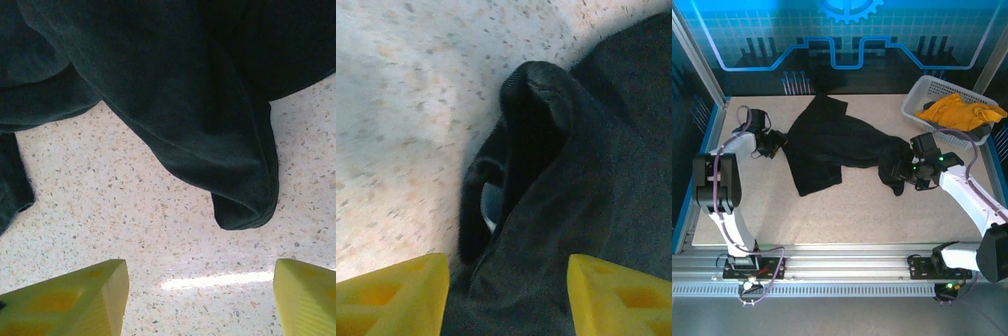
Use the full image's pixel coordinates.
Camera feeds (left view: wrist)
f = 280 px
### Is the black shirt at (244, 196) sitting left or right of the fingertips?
right

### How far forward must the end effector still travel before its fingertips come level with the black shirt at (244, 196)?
about 6.9 centimeters

